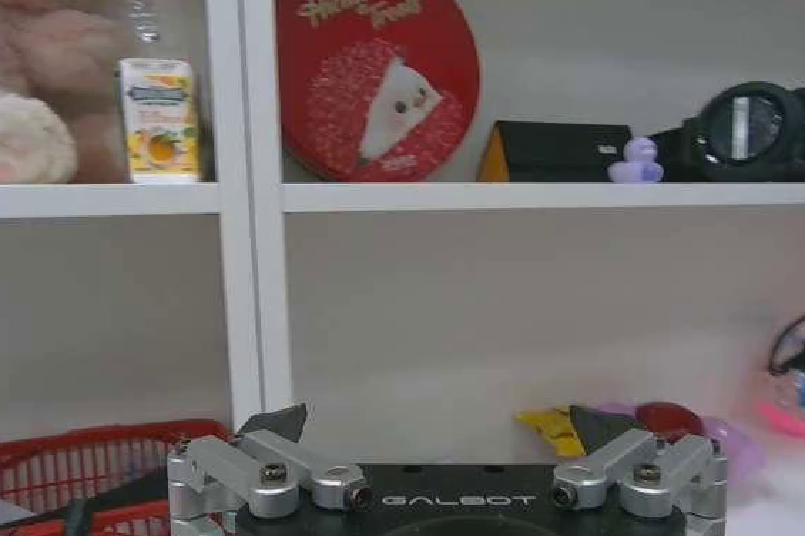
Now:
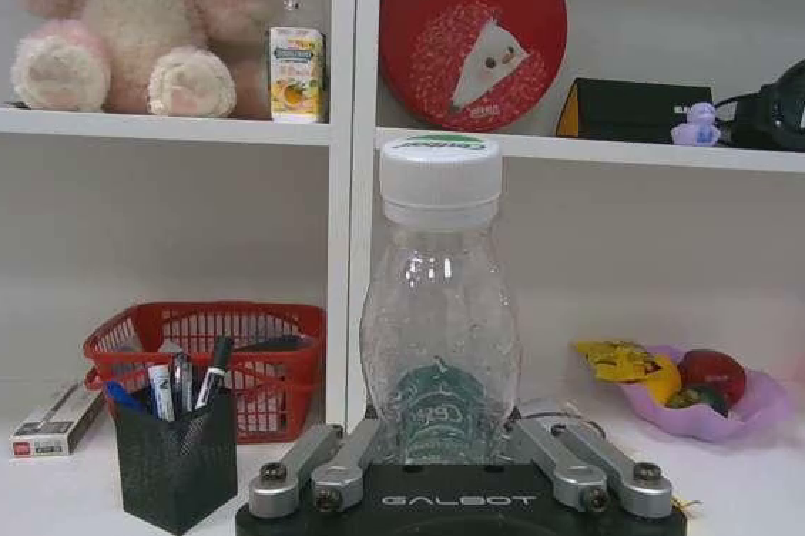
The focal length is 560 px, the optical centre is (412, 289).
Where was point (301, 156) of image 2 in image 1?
[178, 229]
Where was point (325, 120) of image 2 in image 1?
[210, 179]
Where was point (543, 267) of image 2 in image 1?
[476, 334]
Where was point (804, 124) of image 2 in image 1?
[736, 156]
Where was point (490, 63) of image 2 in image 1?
[401, 107]
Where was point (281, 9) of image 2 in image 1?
[134, 44]
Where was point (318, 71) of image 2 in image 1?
[194, 118]
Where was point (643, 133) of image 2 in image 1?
[575, 175]
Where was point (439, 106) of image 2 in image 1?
[346, 159]
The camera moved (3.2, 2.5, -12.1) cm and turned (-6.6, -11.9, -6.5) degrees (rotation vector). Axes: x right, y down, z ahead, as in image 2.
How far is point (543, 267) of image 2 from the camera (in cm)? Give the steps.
In image 1: (476, 334)
Lens distortion: small
Without the rotation = (476, 334) rotated by (6.6, 11.9, 6.5) degrees = (596, 284)
Parallax in x = 596 − 543 = 53 px
Pixels from centre = 596 − 412 = 184 px
Depth = (focal length × move right − pixels from centre × move ahead) / parallax = (560 × 3.2 − 184 × (-12.1)) / 53 = (1792 − (-2226.4)) / 53 = 4018.4 / 53 = 75.8 cm
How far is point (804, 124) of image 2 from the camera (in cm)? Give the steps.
In image 1: (736, 156)
Lens distortion: small
Without the rotation = (736, 156) rotated by (6.6, 11.9, 6.5) degrees = (952, 110)
Parallax in x = 952 − 804 = 148 px
Pixels from centre = 952 − 412 = 540 px
Depth = (focal length × move right − pixels from centre × move ahead) / parallax = (560 × 3.2 − 540 × (-12.1)) / 148 = (1792 − (-6534)) / 148 = 8326 / 148 = 56.3 cm
